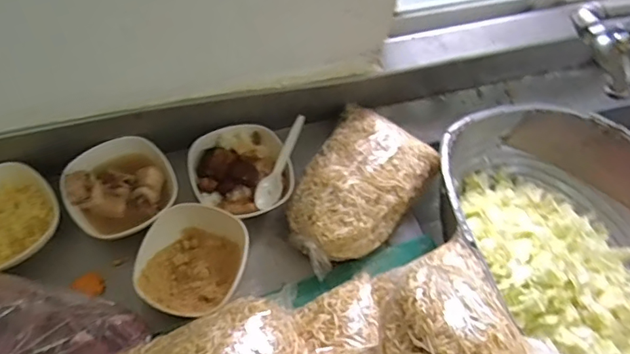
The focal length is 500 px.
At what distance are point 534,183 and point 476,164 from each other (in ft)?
0.419

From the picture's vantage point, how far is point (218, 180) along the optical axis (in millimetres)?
660

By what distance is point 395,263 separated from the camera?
25.96 inches

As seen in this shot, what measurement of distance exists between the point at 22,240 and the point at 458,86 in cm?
67.3

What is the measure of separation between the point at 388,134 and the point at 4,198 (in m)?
0.524

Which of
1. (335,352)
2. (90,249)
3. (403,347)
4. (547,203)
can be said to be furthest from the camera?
(547,203)

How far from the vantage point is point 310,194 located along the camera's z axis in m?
0.642

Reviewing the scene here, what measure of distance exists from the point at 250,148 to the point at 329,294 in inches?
9.40

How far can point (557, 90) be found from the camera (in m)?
0.913

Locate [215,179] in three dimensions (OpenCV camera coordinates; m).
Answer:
(-0.135, 0.004, 0.660)

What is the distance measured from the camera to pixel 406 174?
2.217 feet

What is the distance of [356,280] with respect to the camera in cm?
61.6

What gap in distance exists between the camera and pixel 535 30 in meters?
0.786

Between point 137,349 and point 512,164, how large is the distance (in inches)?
25.78

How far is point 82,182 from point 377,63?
0.427 m

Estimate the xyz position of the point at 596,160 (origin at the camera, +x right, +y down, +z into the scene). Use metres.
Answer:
(0.469, -0.029, 0.866)

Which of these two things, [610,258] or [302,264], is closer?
[302,264]

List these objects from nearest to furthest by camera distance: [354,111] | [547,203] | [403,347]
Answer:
1. [403,347]
2. [354,111]
3. [547,203]

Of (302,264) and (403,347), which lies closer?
(403,347)

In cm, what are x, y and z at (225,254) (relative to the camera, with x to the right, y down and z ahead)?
(-11.5, 10.0, 63.3)

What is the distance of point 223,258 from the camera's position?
0.631 metres

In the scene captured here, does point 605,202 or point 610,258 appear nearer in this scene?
point 610,258

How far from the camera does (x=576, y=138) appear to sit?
2.813ft
